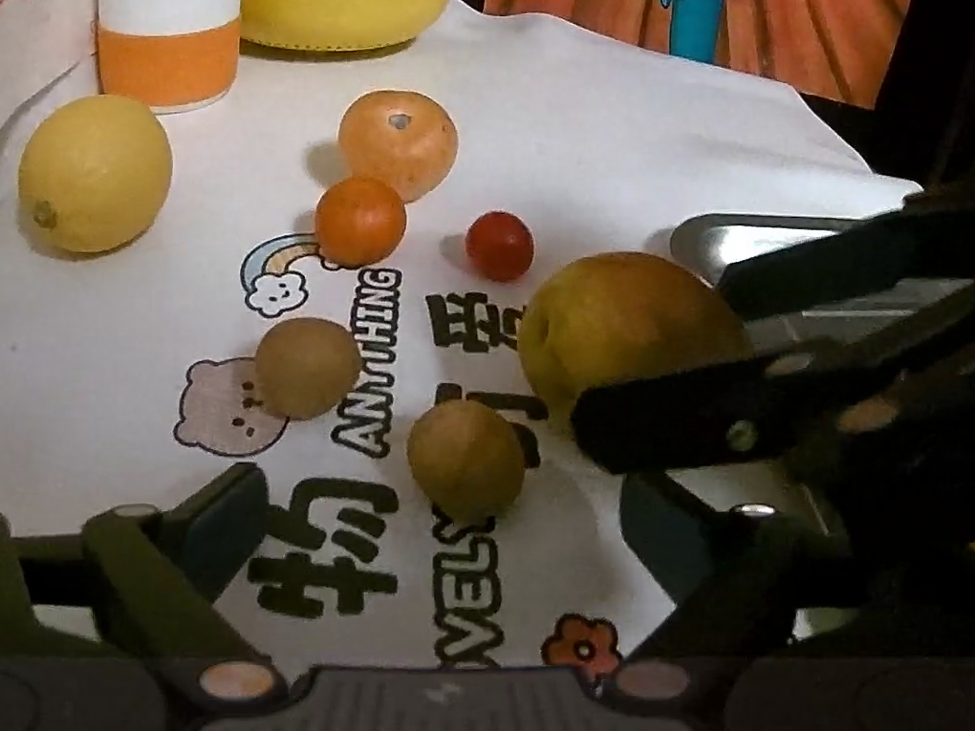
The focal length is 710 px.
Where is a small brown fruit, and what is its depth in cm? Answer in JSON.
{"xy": [465, 459], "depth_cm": 15.9}
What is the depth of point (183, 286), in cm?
22.8
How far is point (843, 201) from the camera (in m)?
0.35
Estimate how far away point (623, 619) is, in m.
0.15
